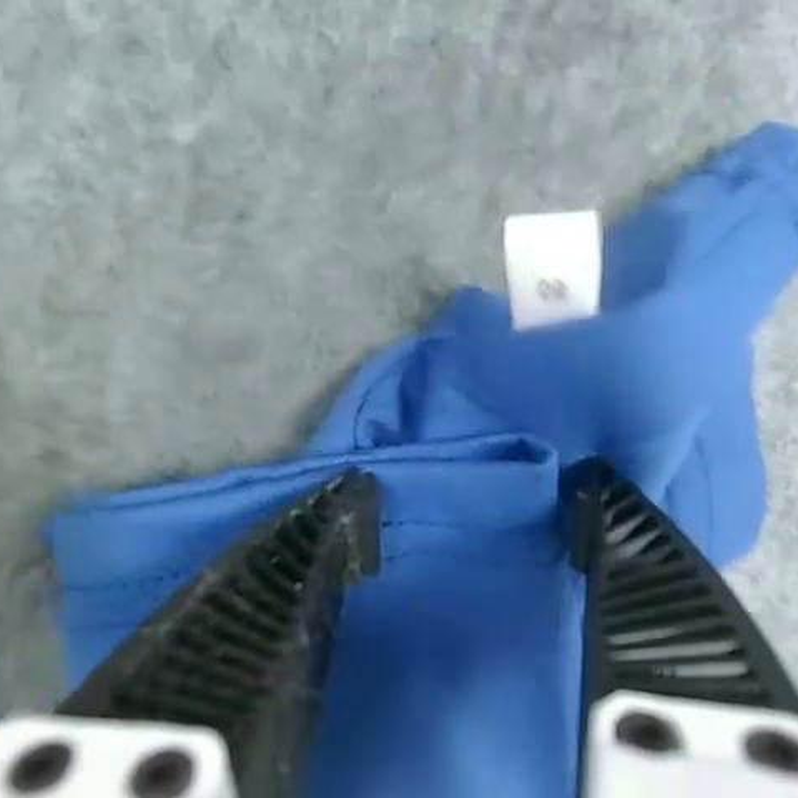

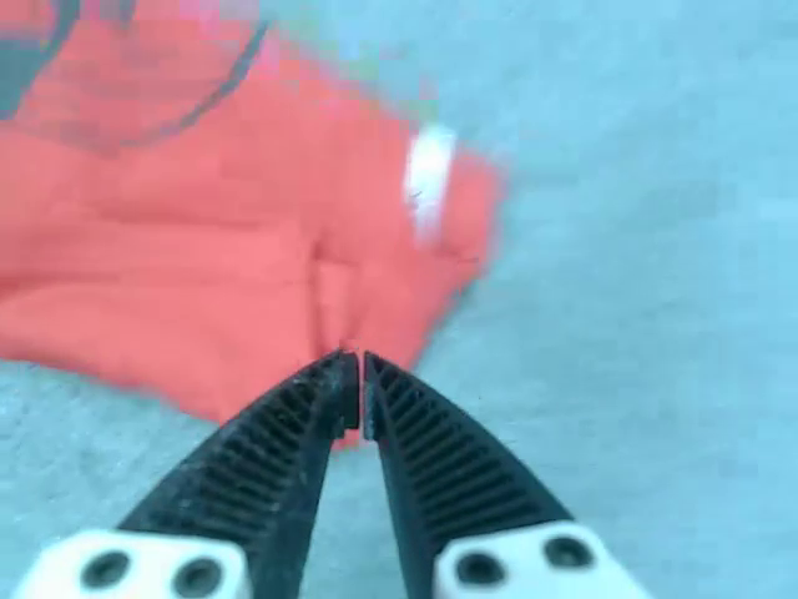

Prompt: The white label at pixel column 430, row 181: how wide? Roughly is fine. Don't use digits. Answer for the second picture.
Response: Eighteen millimetres

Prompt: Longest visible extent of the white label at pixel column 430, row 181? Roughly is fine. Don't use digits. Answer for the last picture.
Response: Forty-two millimetres

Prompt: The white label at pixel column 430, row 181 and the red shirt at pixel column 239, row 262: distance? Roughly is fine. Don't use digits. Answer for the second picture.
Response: Eighty-three millimetres

